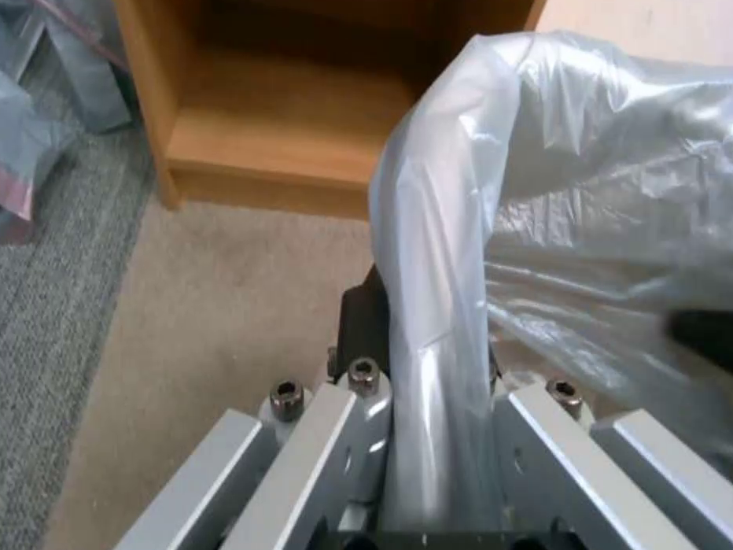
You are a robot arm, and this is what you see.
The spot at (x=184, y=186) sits 49.2 cm from the camera.
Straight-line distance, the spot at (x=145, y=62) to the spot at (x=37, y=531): 33.9 cm.
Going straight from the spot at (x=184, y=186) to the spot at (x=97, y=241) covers 11.4 cm.
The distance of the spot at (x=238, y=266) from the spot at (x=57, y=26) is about 31.4 cm.
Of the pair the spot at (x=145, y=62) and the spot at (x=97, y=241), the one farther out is the spot at (x=97, y=241).
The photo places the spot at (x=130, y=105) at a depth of 55.0 cm.
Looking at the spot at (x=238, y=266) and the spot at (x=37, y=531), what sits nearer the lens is the spot at (x=37, y=531).
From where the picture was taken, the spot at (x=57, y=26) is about 47.2 cm away.
